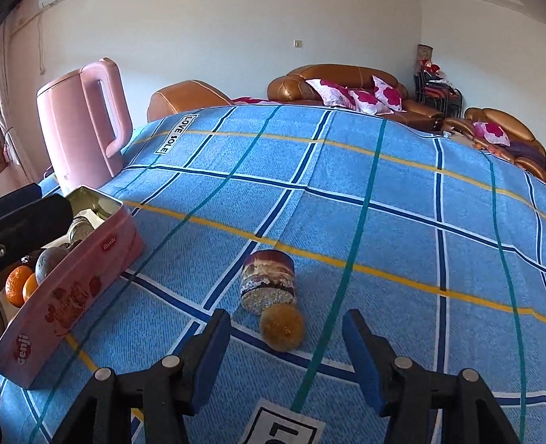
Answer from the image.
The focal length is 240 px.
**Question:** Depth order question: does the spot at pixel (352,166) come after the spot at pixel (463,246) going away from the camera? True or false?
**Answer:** true

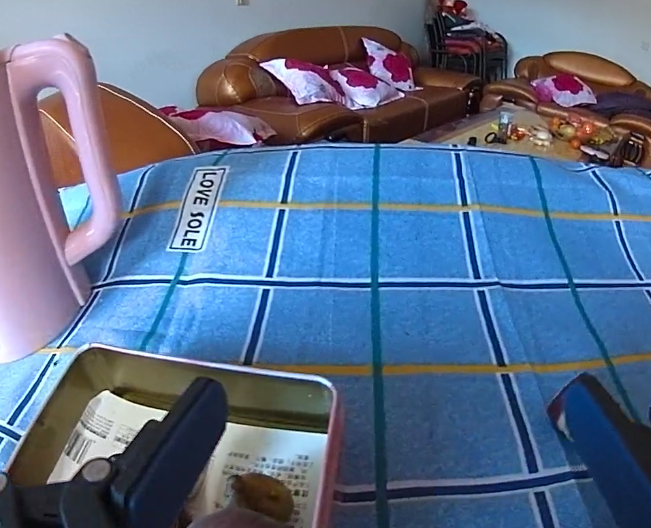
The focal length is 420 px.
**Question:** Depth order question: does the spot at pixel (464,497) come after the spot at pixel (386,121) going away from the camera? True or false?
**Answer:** false

